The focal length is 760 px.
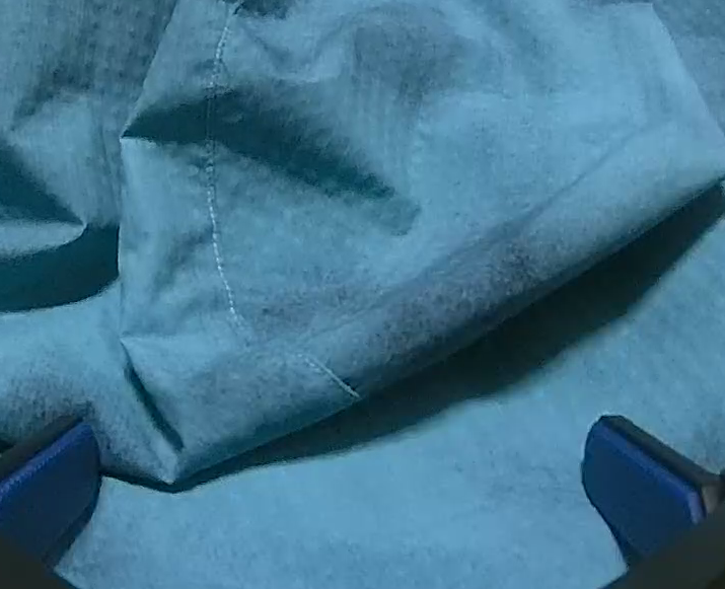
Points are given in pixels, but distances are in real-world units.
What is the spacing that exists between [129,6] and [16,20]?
0.035 meters

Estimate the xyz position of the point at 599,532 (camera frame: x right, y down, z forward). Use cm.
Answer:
(4.7, 4.7, 13.9)

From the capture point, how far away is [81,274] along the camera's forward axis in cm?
18.9

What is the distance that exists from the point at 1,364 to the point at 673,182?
0.562 ft

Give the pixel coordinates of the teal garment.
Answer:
[319,100]

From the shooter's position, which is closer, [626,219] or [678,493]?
[678,493]

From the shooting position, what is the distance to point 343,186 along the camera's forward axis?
19.8 cm

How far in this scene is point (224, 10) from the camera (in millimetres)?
209

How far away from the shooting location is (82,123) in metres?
0.200

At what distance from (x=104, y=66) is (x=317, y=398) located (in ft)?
0.391

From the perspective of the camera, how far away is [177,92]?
7.60 inches

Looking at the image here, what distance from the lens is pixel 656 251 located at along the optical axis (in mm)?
186

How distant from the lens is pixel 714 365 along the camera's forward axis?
0.164 m

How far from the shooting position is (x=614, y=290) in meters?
0.182

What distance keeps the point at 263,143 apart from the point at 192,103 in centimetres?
2.2

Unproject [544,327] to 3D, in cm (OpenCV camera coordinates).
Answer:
(4.4, 0.8, 17.9)

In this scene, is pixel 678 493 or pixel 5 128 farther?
pixel 5 128

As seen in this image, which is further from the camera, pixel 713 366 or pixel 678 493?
pixel 713 366
